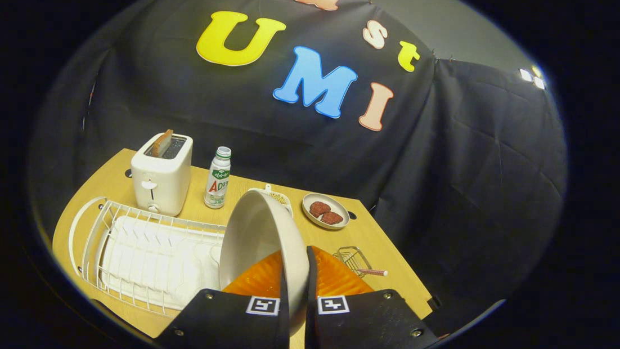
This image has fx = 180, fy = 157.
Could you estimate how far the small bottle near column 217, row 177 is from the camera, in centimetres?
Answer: 41.5 centimetres
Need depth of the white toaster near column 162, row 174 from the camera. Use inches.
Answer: 11.3 inches
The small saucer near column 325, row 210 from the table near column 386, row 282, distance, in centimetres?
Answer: 37.2 centimetres
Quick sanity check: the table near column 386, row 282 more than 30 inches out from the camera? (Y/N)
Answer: N
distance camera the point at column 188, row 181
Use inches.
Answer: 18.8 inches
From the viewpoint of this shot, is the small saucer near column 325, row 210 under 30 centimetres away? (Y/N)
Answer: N
